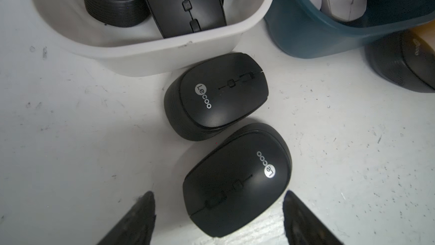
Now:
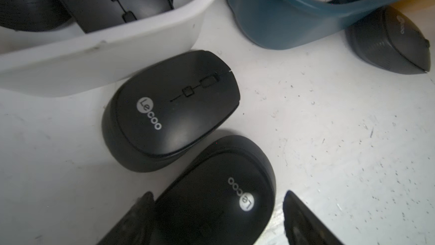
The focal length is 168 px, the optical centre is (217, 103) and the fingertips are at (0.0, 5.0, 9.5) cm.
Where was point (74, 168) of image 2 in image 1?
[139, 131]
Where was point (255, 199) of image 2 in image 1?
[276, 170]
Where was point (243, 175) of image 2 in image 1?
[268, 151]
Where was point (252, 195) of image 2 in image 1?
[274, 167]
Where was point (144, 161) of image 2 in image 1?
[195, 131]
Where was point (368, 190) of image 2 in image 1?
[371, 186]
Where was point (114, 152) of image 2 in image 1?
[172, 122]
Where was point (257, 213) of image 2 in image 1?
[276, 181]
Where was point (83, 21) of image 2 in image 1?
[162, 25]
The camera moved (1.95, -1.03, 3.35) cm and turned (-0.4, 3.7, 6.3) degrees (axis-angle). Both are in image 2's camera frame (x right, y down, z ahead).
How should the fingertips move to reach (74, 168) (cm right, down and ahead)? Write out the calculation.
In image 1: (139, 131)
Lens distortion: small
With the camera's turn undone = (139, 131) rotated by (0.4, -3.7, -6.3) degrees = (129, 140)
Disparity in x = 129 - 74 = 55 px
Pixels from centre = 129 - 217 = -88 px
Depth = (focal length * move right - pixels from centre * move ahead) / disparity = (168 * 1.95 - (-88) * 3.35) / 55 = (327.6 - (-294.8)) / 55 = 622.4 / 55 = 11.3 cm
Right of the camera ~ -9.7 cm
Down from the camera ~ 4.1 cm
From the fingertips = (right, down, depth) - fingertips = (-9.7, 4.1, 11.3) - (0.0, 5.0, 9.5) = (-9.7, -0.9, 1.8) cm
Would closing now pinch that exact spot? no
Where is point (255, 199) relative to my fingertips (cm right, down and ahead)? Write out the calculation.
In image 1: (276, 170)
Lens distortion: small
With the camera's turn undone = (276, 170) rotated by (0.4, -3.7, -6.3) degrees = (271, 161)
Disparity in y = 161 - 199 = -38 px
Pixels from centre = 161 - 103 = 58 px
Depth = (focal length * move down - pixels from centre * move ahead) / disparity = (168 * (-1.03) - 58 * 3.35) / (-38) = (-173.04 - 194.3) / (-38) = -367.34 / (-38) = 9.7 cm
Right of the camera ~ 2.2 cm
Down from the camera ~ 5.2 cm
From the fingertips = (right, down, depth) - fingertips = (2.2, 5.2, 9.7) - (0.0, 5.0, 9.5) = (2.2, 0.2, 0.2) cm
Would closing now pinch that exact spot? maybe
